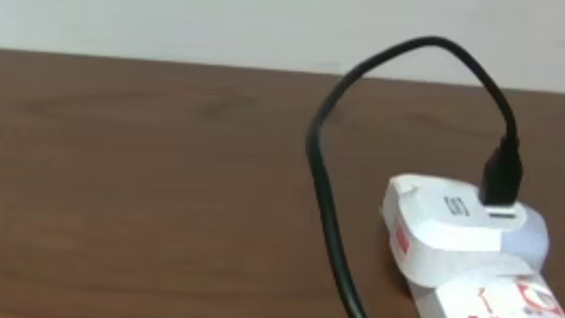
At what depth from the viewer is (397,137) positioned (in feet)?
1.707

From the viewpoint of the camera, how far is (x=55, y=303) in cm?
32.9

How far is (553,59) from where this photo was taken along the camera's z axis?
64.0 cm

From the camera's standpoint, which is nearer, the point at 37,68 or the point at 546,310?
the point at 546,310

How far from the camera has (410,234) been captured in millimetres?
348

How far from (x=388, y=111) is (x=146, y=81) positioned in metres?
0.191

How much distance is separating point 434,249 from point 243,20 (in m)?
0.316

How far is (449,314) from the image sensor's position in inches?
13.29

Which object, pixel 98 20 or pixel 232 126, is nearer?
pixel 232 126

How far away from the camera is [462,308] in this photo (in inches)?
13.41

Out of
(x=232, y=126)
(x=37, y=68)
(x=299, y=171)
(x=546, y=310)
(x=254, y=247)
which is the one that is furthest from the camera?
(x=37, y=68)

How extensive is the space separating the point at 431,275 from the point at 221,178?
153 millimetres

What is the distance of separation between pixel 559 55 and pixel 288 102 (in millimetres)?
248

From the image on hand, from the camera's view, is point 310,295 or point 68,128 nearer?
point 310,295

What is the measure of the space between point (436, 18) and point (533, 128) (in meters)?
0.119

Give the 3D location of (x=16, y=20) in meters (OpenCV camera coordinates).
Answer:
(-0.226, -0.118, 0.571)

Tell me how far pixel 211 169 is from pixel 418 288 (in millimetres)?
158

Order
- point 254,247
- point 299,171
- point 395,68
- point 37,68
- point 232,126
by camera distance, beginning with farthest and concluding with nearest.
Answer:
point 395,68, point 37,68, point 232,126, point 299,171, point 254,247

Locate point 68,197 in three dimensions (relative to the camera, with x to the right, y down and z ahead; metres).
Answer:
(-0.128, 0.023, 0.405)

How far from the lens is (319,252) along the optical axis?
15.62 inches

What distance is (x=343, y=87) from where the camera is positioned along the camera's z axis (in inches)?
22.04

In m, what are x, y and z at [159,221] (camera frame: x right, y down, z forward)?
(-0.072, 0.036, 0.399)

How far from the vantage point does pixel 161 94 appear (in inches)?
21.22
